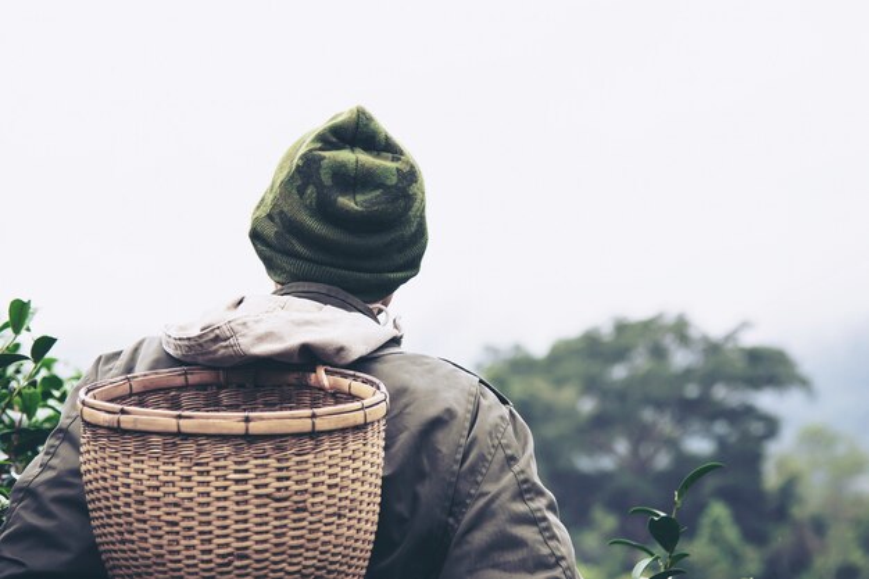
[request] 0.3 feet: is the knitted hat wider than that?
[reply] yes
[request] Which object has the greater depth, the jacket collar or the basket rim?
[reply] The jacket collar lies farther out.
